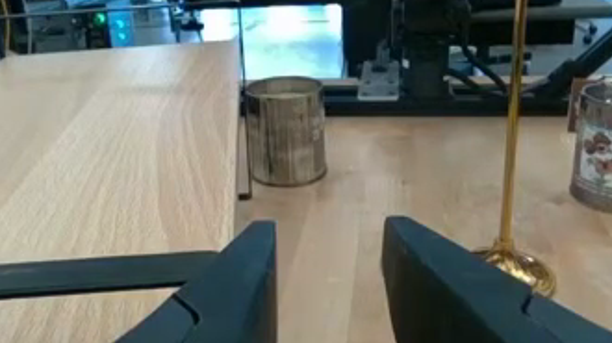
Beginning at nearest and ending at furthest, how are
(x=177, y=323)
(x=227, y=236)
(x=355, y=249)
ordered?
(x=177, y=323), (x=227, y=236), (x=355, y=249)

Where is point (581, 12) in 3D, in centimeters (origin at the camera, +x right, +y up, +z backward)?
(45.9, 26.8, -101.4)

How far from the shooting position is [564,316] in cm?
7.1

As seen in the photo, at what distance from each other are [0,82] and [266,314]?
0.385 metres

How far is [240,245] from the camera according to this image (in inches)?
3.65

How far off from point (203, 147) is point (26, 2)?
15.412 feet

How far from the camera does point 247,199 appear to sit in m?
0.557

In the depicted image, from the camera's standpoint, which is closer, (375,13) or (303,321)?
(303,321)

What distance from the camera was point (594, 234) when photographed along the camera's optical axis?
1.579ft

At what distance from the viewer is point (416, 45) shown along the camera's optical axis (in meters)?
0.732

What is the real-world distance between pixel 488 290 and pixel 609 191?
485 mm

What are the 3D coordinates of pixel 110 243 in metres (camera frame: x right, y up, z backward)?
(-0.066, -0.024, -0.200)

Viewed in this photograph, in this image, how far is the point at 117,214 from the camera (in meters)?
0.219

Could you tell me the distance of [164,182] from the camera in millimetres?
243

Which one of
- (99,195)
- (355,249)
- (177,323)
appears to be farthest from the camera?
(355,249)

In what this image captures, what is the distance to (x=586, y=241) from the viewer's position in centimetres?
47.3

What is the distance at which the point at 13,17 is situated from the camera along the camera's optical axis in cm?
400.6

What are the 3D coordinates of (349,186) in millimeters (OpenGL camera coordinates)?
(40, -13, -575)

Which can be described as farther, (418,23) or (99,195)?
(418,23)

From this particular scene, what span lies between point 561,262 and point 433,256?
399 mm

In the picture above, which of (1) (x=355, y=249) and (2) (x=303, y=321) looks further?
(1) (x=355, y=249)

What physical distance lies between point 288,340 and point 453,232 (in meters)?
0.181

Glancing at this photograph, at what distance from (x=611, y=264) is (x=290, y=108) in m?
0.282
